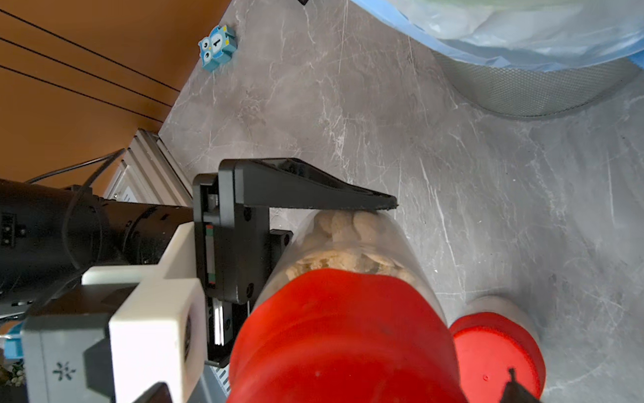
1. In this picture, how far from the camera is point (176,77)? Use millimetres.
about 645 millimetres
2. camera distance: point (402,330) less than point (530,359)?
yes
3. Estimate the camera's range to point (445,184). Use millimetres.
about 379 millimetres
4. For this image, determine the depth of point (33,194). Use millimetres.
about 168 millimetres
